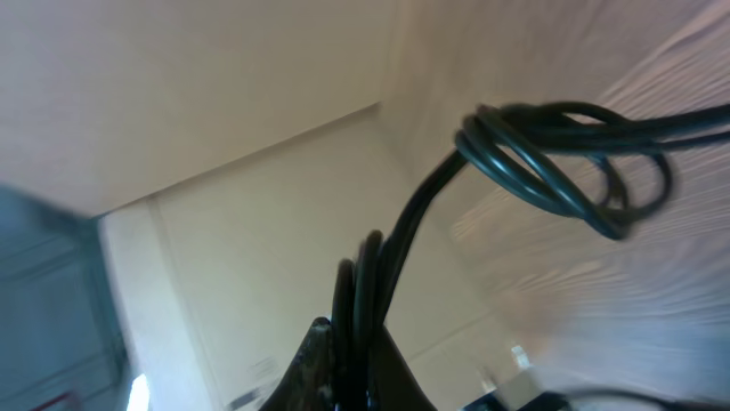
Question: Next: the spot at pixel x=148, y=298 or the spot at pixel x=50, y=392, which is closer to the camera? Answer in a sentence.
Answer: The closer one is the spot at pixel x=148, y=298.

Question: I'd like to know the distance between the spot at pixel x=142, y=35 and the spot at pixel x=215, y=251. Tell me briefly.
Answer: Roughly 54.1 cm in a straight line.

Question: distance camera the spot at pixel x=691, y=256
Tell me briefly.
Answer: Somewhere near 36.8 cm.

